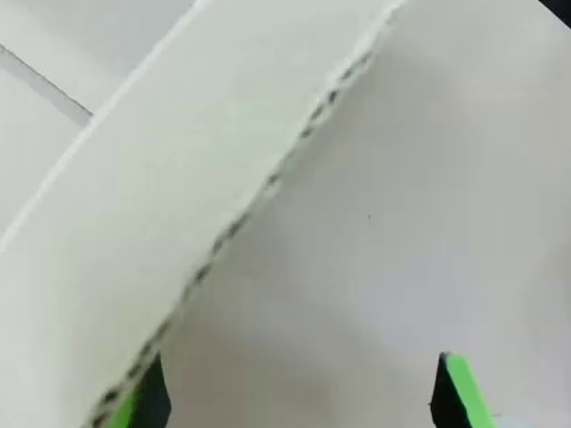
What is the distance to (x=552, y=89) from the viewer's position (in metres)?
0.306

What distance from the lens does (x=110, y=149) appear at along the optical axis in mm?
156

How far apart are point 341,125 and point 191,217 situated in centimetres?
14.9

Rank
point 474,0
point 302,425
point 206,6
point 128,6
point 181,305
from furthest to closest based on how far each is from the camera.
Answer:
1. point 474,0
2. point 128,6
3. point 302,425
4. point 206,6
5. point 181,305

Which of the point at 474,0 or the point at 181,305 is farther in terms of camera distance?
the point at 474,0

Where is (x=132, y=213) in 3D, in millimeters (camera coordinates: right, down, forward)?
(-48, 0, 152)

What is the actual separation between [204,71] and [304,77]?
3.4cm

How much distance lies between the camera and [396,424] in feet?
0.821

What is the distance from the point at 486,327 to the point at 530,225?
70 millimetres

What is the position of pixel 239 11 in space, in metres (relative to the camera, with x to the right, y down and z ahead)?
(-0.016, -0.074, 0.171)

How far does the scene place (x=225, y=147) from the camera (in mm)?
158

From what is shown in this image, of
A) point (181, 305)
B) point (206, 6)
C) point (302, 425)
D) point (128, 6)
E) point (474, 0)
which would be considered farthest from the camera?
point (474, 0)

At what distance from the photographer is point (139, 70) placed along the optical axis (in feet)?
0.540

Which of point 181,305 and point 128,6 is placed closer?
point 181,305

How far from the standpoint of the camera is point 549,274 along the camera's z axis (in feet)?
0.916

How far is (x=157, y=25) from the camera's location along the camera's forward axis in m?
0.274

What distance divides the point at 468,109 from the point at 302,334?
0.171 m

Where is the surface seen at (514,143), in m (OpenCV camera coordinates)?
(0.147, -0.045, 0.293)

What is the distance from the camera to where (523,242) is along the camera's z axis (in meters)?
0.281

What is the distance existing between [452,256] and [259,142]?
16.1 cm

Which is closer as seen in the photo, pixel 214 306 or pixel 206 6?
pixel 206 6

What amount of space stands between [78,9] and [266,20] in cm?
16.6

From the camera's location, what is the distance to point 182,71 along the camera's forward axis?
164 mm
